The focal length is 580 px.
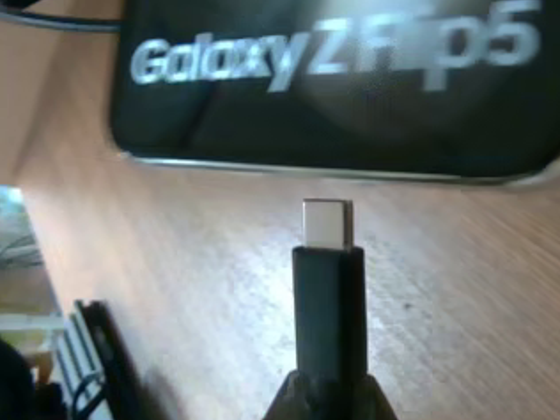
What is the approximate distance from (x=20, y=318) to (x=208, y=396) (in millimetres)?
2159

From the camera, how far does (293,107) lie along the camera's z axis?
7.1 centimetres

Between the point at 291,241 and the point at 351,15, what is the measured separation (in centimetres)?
26.3

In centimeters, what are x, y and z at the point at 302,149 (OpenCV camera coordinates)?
(0.3, -0.7, 7.0)

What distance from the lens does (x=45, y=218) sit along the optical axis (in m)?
0.67

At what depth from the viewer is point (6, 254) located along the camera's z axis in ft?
7.63

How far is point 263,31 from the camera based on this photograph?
0.07 metres

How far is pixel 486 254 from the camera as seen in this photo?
0.748 feet

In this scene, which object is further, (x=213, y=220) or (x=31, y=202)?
(x=31, y=202)

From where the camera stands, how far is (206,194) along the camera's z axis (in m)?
0.41

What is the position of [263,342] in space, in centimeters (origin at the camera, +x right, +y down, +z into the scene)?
(-0.8, 7.5, 33.3)

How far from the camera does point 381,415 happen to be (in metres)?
0.08

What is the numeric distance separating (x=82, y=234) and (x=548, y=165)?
562 mm

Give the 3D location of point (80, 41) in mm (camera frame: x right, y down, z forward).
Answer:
(-222, -191, 669)

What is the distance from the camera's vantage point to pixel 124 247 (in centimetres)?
49.4

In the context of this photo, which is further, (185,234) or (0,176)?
(0,176)

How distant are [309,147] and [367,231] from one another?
0.710 feet

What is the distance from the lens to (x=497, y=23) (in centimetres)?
5.5

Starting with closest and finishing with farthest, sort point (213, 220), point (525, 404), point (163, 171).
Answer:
1. point (525, 404)
2. point (213, 220)
3. point (163, 171)

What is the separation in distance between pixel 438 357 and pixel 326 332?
167 mm

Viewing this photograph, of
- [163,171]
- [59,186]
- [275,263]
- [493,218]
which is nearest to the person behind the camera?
[493,218]

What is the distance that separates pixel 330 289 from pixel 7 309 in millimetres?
2484

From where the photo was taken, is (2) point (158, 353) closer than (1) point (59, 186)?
Yes
